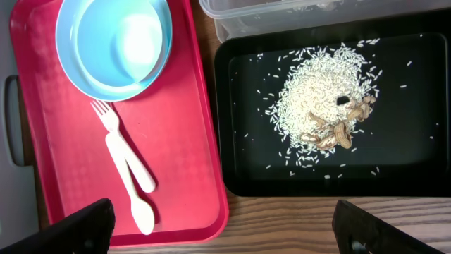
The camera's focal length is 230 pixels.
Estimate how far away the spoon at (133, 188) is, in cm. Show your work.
True span ≈ 15.4 cm
Edges: (114, 134), (150, 233)
Apparent span = √((150 − 114)² + (233 − 134)²) = 105 px
Depth = focal length × true span ÷ apparent span = 230 × 15.4 ÷ 105 = 33.7 cm
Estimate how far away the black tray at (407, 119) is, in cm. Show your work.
True span ≈ 19.4 cm
Edges: (332, 25), (332, 195)
Apparent span = 195 − 25 = 170 px
Depth = focal length × true span ÷ apparent span = 230 × 19.4 ÷ 170 = 26.2 cm
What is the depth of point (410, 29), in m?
0.248
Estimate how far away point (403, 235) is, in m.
0.064
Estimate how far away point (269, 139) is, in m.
0.297
